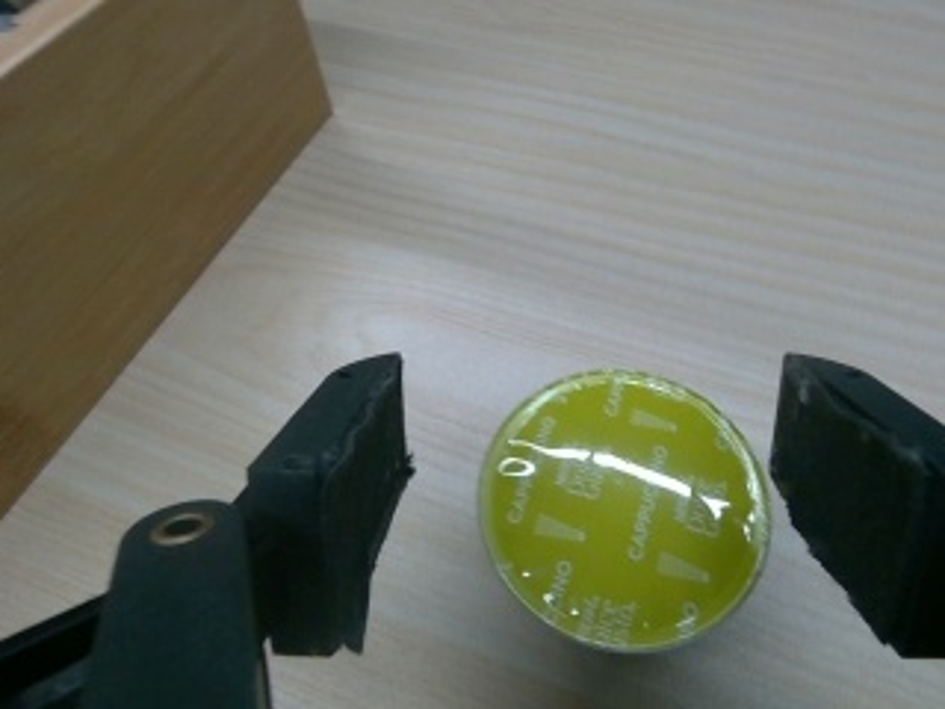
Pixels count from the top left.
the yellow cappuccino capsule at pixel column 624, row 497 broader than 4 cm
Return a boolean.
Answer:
true
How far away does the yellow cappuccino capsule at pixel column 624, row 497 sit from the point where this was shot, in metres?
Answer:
0.115
